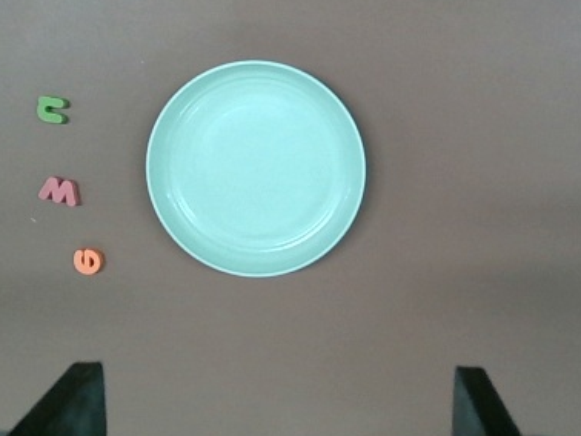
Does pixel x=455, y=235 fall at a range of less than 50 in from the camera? yep
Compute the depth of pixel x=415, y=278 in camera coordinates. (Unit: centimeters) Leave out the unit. 57.6
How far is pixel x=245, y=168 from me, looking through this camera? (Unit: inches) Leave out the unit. 21.9
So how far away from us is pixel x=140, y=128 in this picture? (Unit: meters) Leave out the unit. 0.562
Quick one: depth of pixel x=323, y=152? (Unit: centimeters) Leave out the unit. 54.5
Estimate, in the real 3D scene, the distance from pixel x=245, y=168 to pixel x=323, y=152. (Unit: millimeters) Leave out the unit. 75
